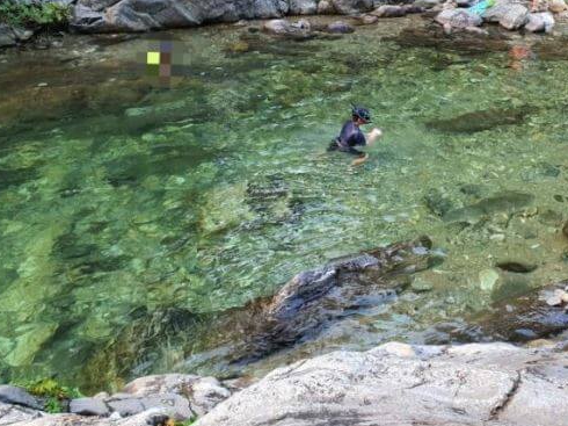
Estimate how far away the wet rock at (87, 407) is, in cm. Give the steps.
Opposite edges: (68, 405), (109, 407)
Actual span ≈ 17.5 cm
Span in pixels = √((109 − 68)² + (407 − 405)²) = 41 px
Focal length ≈ 640 px
Depth = focal length × actual span / span in pixels = 640 × 17.5 / 41 = 273.2 cm
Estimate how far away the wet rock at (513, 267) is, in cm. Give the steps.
Opposite edges: (495, 264), (535, 269)
Actual span ≈ 29.1 cm
Span in pixels = √((535 − 495)² + (269 − 264)²) = 40 px
Depth = focal length × actual span / span in pixels = 640 × 29.1 / 40 = 465.6 cm
